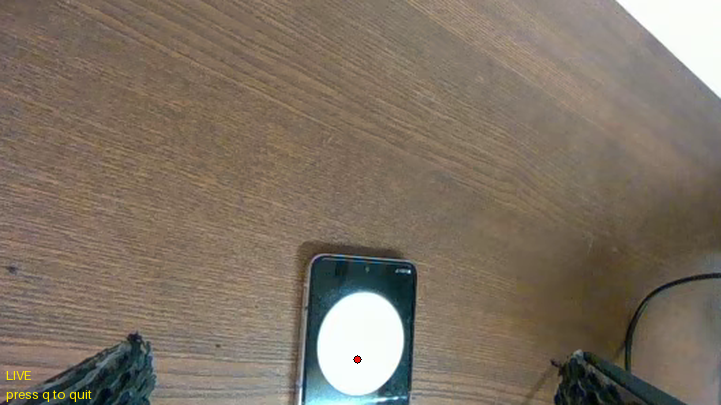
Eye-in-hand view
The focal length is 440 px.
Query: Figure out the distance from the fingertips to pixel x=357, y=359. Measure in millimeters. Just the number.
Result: 158
